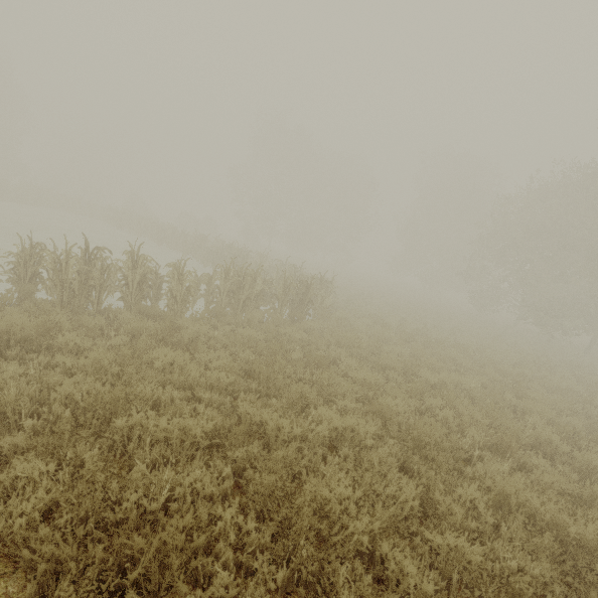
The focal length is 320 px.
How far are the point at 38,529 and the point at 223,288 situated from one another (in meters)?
8.39

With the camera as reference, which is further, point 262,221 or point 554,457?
point 262,221

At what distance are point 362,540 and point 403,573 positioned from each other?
54 cm

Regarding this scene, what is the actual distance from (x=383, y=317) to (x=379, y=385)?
9.36m

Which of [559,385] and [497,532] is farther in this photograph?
[559,385]

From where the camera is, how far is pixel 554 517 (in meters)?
3.94

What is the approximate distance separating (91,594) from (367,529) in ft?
7.82

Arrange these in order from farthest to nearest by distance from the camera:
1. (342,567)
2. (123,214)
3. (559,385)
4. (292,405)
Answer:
(123,214) → (559,385) → (292,405) → (342,567)

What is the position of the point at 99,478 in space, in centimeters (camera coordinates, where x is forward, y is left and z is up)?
(290, 183, -165)

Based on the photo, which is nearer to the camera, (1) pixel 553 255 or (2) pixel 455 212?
(1) pixel 553 255

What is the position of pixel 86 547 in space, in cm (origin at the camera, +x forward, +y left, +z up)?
(285, 193, -225)

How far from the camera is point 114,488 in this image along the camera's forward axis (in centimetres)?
310

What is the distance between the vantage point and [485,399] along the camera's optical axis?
27.9 feet

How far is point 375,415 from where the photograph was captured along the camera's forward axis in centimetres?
575

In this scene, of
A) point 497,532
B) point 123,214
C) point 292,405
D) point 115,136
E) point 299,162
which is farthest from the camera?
point 115,136

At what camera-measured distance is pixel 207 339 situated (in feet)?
24.7

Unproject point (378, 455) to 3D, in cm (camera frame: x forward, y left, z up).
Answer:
(440, -109, -216)

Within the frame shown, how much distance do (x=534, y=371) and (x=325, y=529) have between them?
42.7 feet

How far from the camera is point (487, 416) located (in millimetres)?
7034

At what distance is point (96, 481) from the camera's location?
2.92 metres

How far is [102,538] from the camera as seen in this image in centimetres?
280
